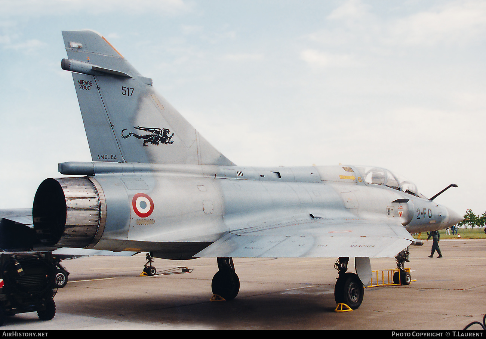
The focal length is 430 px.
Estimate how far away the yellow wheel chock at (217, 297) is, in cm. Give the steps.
Endpoints: (209, 300), (225, 299)
Actual size: about 37.2 cm
Apparent size = sqrt((225 - 209)^2 + (300 - 299)^2) = 16 px
Distance from the camera = focal length * actual size / apparent size = 430 * 37.2 / 16 = 999.8 cm
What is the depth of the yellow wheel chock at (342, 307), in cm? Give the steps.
Endpoints: (334, 310), (352, 310)
Actual size: about 33.9 cm
Apparent size = 352 - 334 = 18 px
Distance from the camera = focal length * actual size / apparent size = 430 * 33.9 / 18 = 809.8 cm
